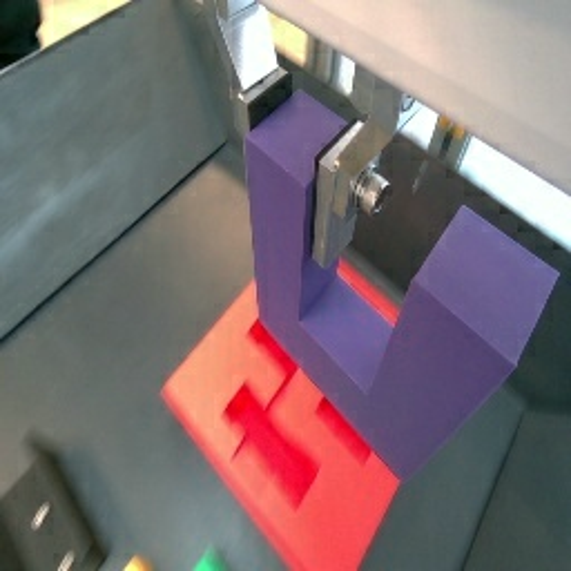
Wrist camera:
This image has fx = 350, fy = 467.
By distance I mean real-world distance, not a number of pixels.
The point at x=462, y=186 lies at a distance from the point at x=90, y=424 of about 0.466m.
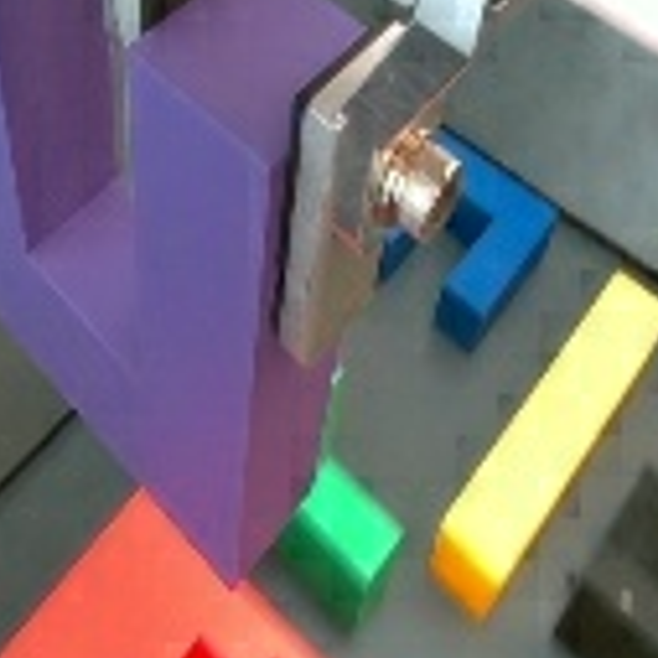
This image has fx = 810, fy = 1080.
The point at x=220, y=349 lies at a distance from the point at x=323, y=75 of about 0.046m.
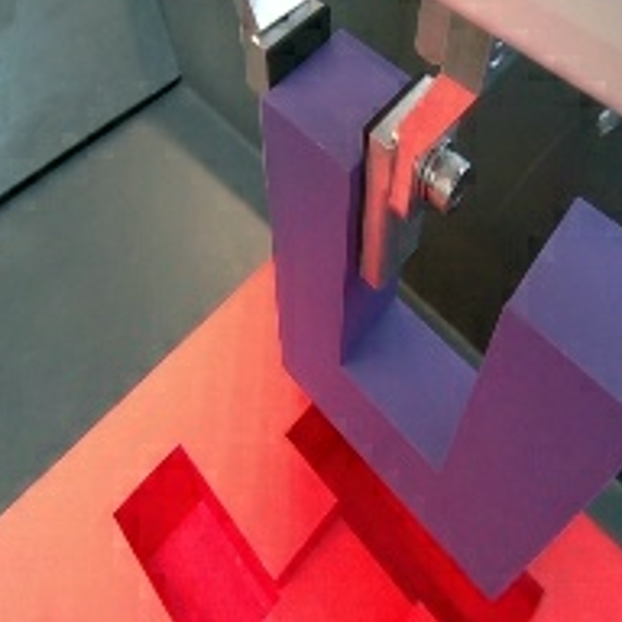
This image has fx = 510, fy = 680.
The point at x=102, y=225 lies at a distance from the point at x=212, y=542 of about 0.201m.
